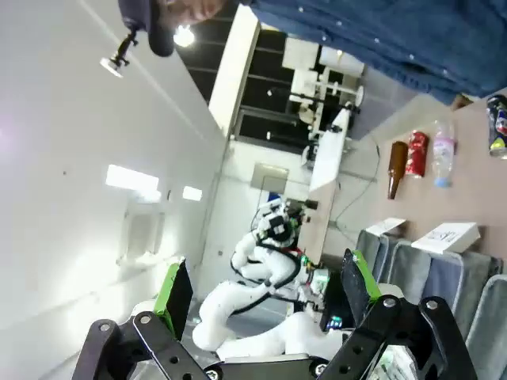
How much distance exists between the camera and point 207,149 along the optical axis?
166.95 inches

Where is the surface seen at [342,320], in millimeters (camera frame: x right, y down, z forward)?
(733, 1075, 2246)

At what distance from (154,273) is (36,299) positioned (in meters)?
1.879

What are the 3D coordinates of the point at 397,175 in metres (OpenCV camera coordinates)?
(0.439, -0.063, 0.830)

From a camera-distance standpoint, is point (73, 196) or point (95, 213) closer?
point (73, 196)

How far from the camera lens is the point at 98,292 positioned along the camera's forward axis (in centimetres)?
216.6

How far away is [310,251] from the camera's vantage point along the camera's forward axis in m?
2.020

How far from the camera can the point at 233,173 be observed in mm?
4937

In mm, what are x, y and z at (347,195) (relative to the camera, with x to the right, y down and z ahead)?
(695, 4, 2154)

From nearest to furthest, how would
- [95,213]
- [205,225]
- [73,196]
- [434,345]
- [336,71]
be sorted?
[434,345]
[73,196]
[95,213]
[336,71]
[205,225]

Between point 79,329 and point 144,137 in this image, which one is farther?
point 144,137

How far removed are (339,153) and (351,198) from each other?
1.516 ft

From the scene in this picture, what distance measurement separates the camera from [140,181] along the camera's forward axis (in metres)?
2.667

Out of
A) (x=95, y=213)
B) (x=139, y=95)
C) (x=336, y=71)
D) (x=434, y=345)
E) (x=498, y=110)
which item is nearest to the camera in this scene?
(x=434, y=345)

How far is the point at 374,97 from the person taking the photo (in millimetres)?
3224

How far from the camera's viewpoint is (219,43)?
4.272 metres

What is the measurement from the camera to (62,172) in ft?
5.324

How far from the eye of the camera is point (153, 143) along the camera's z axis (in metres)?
2.795

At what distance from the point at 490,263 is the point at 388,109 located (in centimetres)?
277.3

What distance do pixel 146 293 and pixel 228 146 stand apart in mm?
2853

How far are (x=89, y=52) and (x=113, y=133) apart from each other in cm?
72.5

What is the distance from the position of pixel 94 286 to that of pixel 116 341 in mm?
2533
